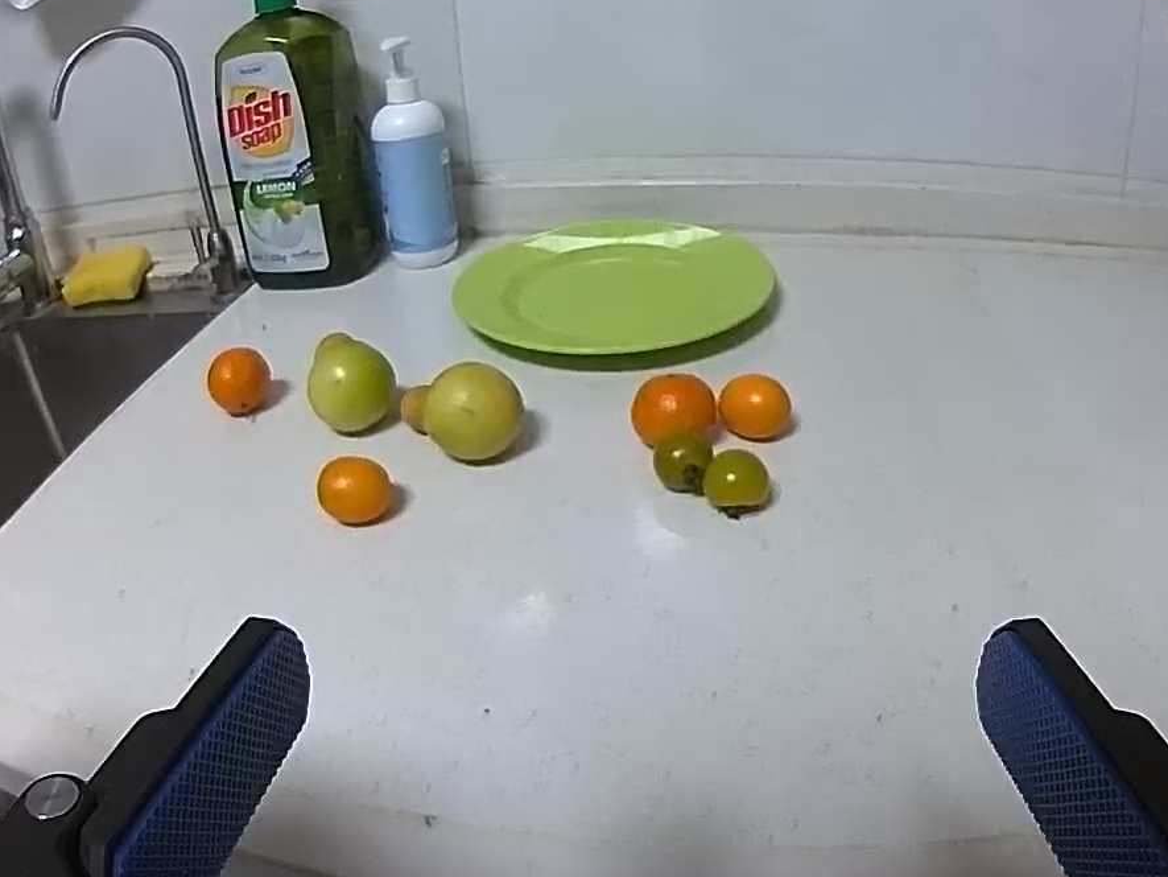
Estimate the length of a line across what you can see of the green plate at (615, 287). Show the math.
Physical size ≈ 22.4 cm
Edge pixels: (451, 288), (775, 299)
Size in the image = √((775 - 451)² + (299 - 288)²) = 324 px
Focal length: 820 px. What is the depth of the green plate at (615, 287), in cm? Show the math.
Depth = focal length · physical size / size in the image = 820 · 22.4 / 324 = 56.7 cm
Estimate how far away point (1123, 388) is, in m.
0.445
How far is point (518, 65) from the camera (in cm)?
65.0
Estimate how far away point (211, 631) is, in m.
0.306
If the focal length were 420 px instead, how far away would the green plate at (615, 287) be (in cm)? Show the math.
Depth = focal length · physical size / size in the image = 420 · 22.4 / 324 = 29.0 cm
